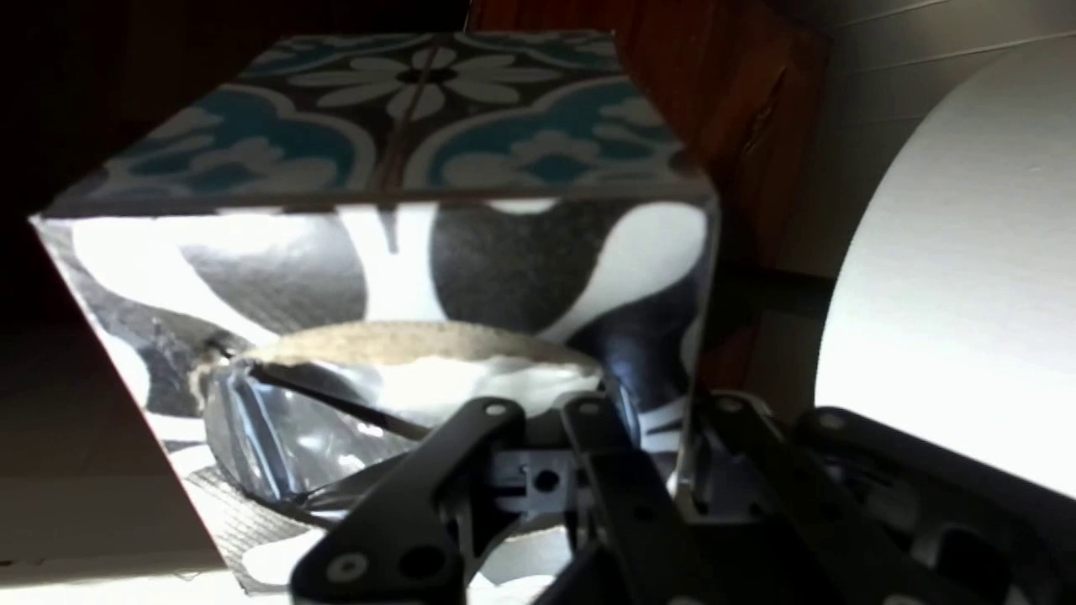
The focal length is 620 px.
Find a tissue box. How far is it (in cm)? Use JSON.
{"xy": [416, 213], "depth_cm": 10.2}
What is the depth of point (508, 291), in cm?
11.2
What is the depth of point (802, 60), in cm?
60.0
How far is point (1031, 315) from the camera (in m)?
0.196
